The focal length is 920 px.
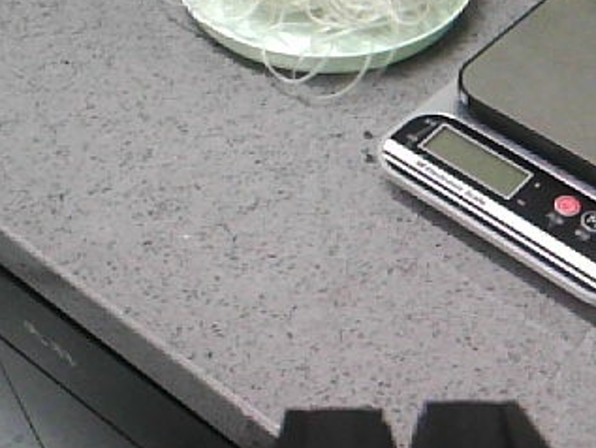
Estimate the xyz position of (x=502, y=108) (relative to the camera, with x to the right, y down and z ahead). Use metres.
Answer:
(0.101, -0.057, 0.449)

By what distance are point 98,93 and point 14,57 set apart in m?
0.058

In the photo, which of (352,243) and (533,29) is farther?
(533,29)

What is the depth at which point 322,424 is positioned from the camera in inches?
4.17

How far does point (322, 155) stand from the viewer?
48.0 cm

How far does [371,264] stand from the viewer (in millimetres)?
432

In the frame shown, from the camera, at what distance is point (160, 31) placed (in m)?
0.550

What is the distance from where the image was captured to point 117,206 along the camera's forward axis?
1.506 ft

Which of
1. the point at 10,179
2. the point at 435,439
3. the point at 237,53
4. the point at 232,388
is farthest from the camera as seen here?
the point at 237,53

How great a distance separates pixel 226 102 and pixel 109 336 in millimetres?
145

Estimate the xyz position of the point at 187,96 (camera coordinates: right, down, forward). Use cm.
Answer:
(-6.0, -6.9, 51.1)

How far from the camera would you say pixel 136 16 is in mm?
558

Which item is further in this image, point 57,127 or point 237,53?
point 237,53

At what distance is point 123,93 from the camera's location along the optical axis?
1.687ft

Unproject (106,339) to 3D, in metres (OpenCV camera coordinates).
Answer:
(-0.089, 0.054, 0.442)

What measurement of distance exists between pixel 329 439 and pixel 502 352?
12.17 inches

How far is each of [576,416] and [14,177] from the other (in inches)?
11.45

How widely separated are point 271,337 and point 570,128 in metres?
0.175

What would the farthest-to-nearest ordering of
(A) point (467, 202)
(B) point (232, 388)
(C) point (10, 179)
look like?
(C) point (10, 179) → (A) point (467, 202) → (B) point (232, 388)

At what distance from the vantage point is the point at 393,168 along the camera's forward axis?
446 mm

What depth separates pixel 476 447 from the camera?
0.101 m

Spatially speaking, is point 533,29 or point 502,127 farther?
point 533,29

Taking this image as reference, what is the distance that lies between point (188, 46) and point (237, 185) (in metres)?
0.116
